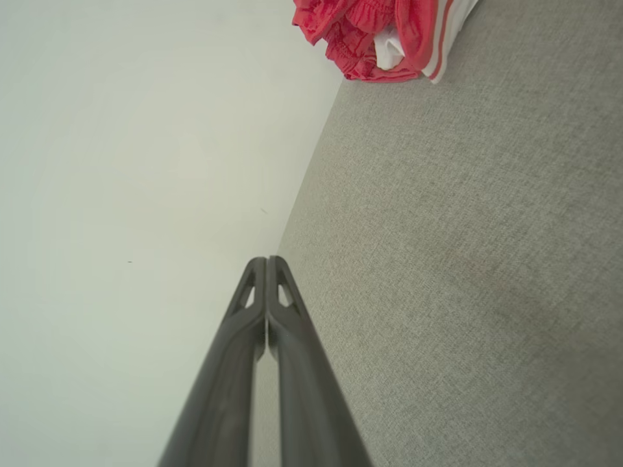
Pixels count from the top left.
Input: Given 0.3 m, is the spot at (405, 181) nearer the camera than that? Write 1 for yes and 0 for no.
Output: 1
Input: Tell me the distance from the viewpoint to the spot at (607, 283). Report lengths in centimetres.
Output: 12.3 cm
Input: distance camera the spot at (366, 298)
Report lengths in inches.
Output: 9.6 in
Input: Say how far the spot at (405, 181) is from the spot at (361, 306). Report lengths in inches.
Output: 3.9 in
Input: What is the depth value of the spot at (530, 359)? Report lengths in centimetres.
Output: 13.9 cm
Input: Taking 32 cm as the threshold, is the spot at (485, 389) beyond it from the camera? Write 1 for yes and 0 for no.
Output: 0
